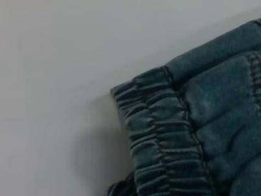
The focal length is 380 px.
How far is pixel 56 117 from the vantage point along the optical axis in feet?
0.882

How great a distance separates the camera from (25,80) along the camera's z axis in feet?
0.937

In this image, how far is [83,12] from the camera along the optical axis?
1.065 feet

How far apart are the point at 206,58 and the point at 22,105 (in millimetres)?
133

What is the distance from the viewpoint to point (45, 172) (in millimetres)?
247

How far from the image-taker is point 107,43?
1.008 feet

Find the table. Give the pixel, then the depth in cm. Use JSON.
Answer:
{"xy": [3, 115], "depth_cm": 26.9}

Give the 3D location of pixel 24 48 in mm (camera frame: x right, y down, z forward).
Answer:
(-85, -40, 303)

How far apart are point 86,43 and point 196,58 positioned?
9.1cm

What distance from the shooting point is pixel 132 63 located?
0.297 m

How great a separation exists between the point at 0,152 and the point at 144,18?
0.518 ft

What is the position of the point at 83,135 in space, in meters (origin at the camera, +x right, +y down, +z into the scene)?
(-0.033, 0.026, 0.262)

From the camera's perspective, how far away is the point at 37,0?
332 millimetres

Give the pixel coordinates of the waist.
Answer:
(162, 165)

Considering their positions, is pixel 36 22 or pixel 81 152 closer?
pixel 81 152

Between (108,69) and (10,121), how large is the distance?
8.3cm

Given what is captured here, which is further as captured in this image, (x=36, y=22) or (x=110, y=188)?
(x=36, y=22)

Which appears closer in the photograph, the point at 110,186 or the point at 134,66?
the point at 110,186

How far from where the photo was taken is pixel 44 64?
0.968 feet
